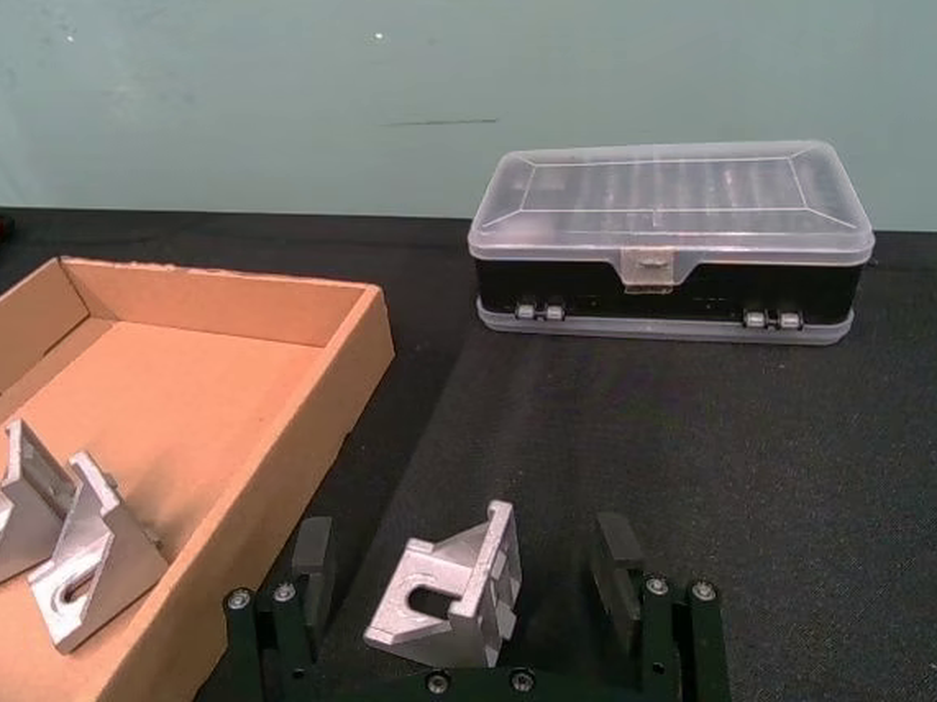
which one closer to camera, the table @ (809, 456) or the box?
The table.
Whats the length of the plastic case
Approximately 15.4 centimeters.
